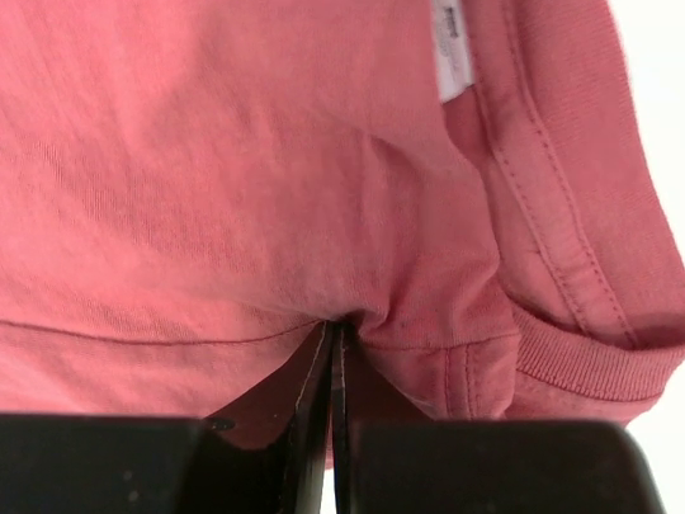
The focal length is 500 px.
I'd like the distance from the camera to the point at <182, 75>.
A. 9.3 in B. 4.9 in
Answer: B. 4.9 in
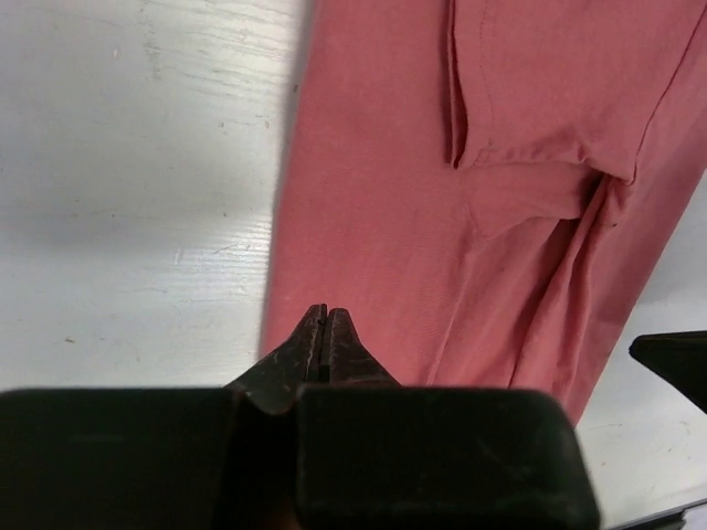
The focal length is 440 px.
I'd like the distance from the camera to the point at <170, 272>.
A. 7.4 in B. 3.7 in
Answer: A. 7.4 in
